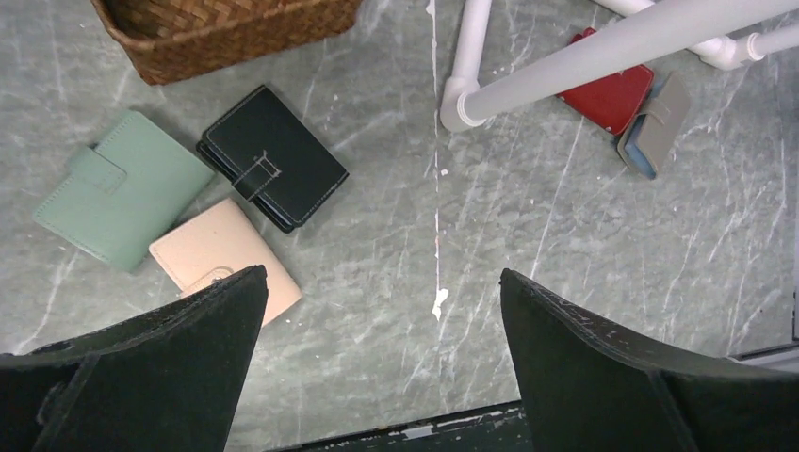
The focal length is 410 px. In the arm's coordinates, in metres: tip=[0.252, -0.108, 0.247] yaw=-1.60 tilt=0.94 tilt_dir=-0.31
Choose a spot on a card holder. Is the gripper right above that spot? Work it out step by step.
Card holder: at (137, 178)
Where the gripper would land: (299, 246)
Offset right in the image ≈ -0.125 m
Offset up in the image ≈ 0.052 m
Image right, in the arm's axes = (cos(yaw), sin(yaw)) = (cos(-1.60), sin(-1.60)) = (-0.029, -1.000)
Image up, in the arm's axes = (-sin(yaw), cos(yaw)) = (1.000, -0.029)
Move = offset right × image right + offset up × image up = -0.125 × (-0.029, -1.000) + 0.052 × (1.000, -0.029) = (0.056, 0.123) m
Goal = tip + move = (0.252, -0.108) + (0.056, 0.123) = (0.308, 0.015) m
Distance to move = √(0.056² + 0.123²) = 0.135 m
Lined up (within 0.02 m)? 0.135 ≥ 0.02, so no
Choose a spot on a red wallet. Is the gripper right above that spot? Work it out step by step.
Red wallet: at (606, 99)
Where the gripper would land: (299, 246)
Offset right in the image ≈ 0.323 m
Offset up in the image ≈ 0.164 m
Image right, in the arm's axes = (cos(yaw), sin(yaw)) = (cos(-1.60), sin(-1.60)) = (-0.029, -1.000)
Image up, in the arm's axes = (-sin(yaw), cos(yaw)) = (1.000, -0.029)
Move = offset right × image right + offset up × image up = 0.323 × (-0.029, -1.000) + 0.164 × (1.000, -0.029) = (0.155, -0.328) m
Goal = tip + move = (0.252, -0.108) + (0.155, -0.328) = (0.407, -0.436) m
Distance to move = √(0.155² + (-0.328)²) = 0.363 m
Lined up (within 0.02 m)? 0.363 ≥ 0.02, so no
